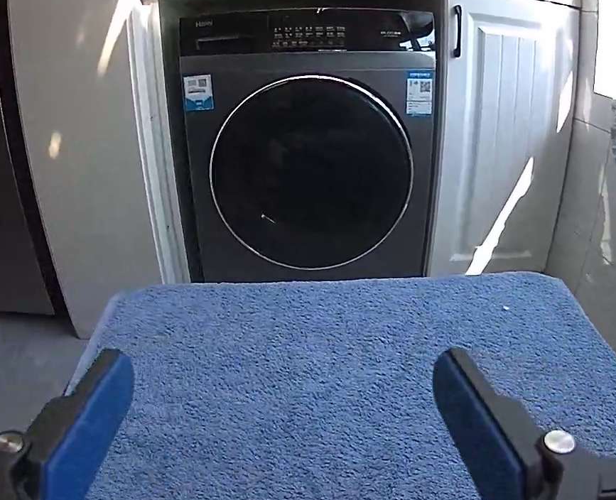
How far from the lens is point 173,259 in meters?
1.11

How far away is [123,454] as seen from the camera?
12.45 inches

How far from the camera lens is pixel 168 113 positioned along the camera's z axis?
3.188 ft

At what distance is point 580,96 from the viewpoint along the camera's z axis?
3.144 feet

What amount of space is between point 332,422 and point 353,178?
0.73 metres

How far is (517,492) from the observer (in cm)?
6.6

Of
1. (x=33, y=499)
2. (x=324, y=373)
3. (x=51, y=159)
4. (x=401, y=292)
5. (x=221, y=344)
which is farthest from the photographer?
(x=51, y=159)

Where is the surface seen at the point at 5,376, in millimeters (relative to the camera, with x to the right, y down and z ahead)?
(-873, 382, 1010)

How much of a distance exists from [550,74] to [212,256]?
1017 mm

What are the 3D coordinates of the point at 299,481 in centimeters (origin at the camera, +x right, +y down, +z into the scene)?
(-0.5, 17.9, 30.3)

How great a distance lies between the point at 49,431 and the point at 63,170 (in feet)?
3.37

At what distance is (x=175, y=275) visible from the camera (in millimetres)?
1135

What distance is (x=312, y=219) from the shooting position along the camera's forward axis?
105.9 centimetres

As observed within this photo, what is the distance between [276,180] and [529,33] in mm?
748

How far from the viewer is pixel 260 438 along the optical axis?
13.46 inches

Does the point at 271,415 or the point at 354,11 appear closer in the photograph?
the point at 271,415

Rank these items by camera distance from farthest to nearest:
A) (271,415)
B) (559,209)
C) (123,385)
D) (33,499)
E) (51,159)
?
(559,209)
(51,159)
(271,415)
(123,385)
(33,499)

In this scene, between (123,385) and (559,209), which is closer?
(123,385)

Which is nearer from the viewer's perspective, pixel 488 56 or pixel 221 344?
pixel 221 344

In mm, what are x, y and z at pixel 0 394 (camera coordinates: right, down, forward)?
(-851, 417, 951)

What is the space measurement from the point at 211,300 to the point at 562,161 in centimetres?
104.2

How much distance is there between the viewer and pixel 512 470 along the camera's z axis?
7.0cm

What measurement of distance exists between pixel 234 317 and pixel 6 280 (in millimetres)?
1070
